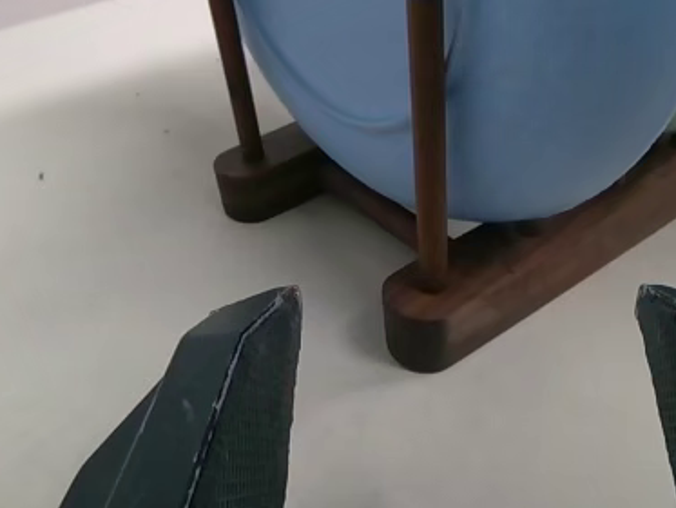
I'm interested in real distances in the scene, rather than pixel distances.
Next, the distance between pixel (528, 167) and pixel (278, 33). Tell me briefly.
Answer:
9.5 centimetres
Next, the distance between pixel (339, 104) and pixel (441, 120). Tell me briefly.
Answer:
5.2 centimetres
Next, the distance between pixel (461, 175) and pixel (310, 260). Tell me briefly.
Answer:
7.4 centimetres
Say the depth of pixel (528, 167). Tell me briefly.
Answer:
16.2 centimetres or so.
